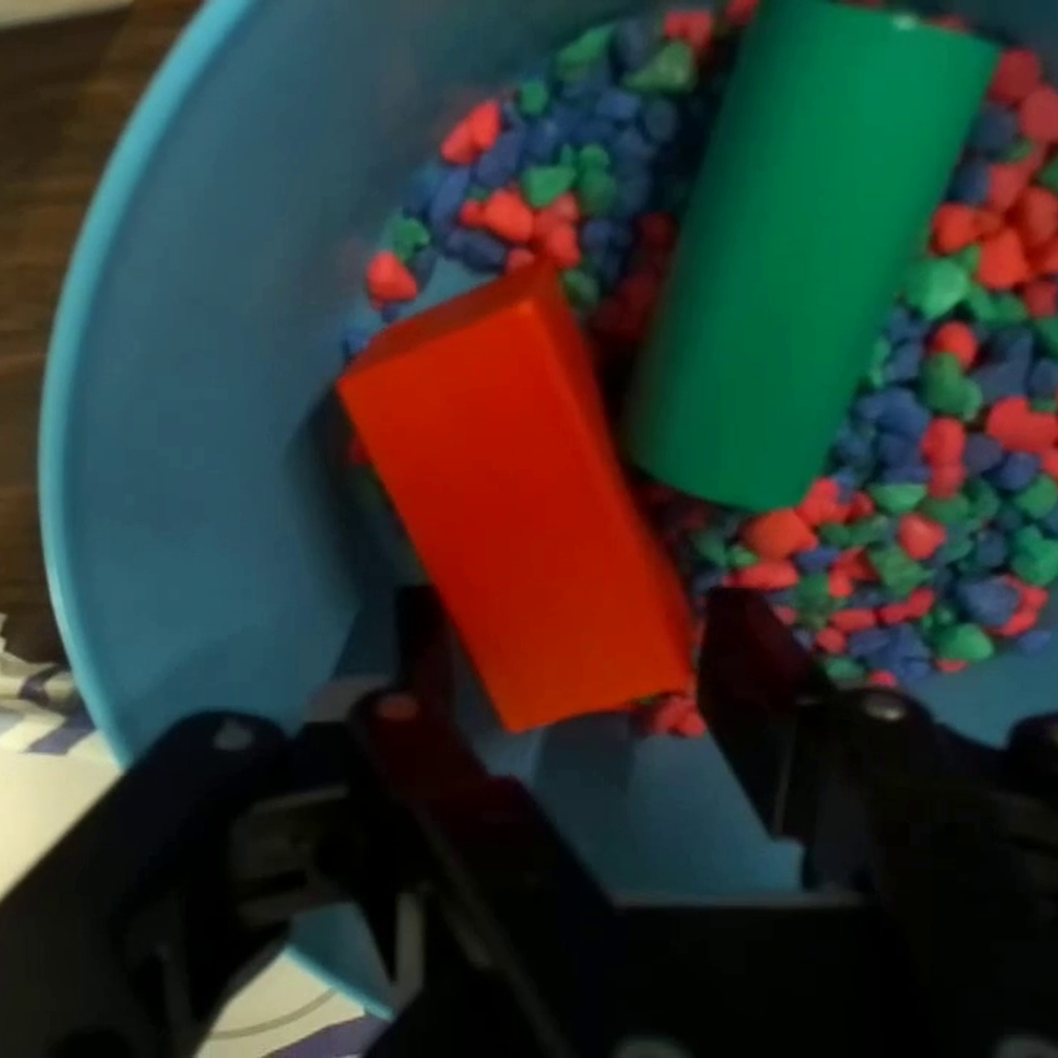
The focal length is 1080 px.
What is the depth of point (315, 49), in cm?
10.9
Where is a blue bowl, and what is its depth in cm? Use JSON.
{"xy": [132, 443], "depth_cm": 12.7}
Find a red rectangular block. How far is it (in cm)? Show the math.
Location: (516, 501)
Edge pixels: (415, 552), (624, 470)
Apparent size = √((624 − 415)² + (552 − 470)²) = 225 px
Actual size ≈ 3.0 cm
Distance = focal length × actual size ÷ apparent size = 1080 × 3.0 ÷ 225 = 14.4 cm
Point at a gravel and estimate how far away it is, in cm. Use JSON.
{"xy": [1029, 397], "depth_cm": 16.1}
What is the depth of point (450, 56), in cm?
13.3
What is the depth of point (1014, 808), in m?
0.12
